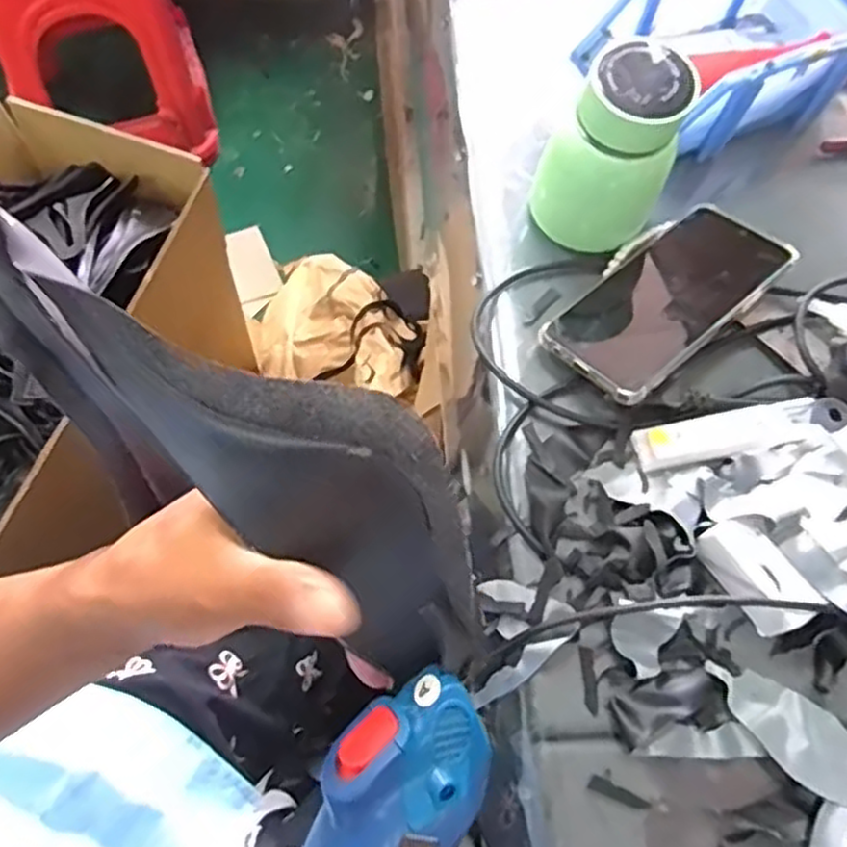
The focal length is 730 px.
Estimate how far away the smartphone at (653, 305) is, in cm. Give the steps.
Edge pixels: (580, 373), (750, 227)
Actual size parallel to the image plane ≈ 14.5 cm
Size in pixels = sqrt((750 - 580)^2 + (373 - 227)^2) = 224 px
Distance from the camera = focal length * actual size / size in pixels = 730 * 14.5 / 224 = 47.3 cm
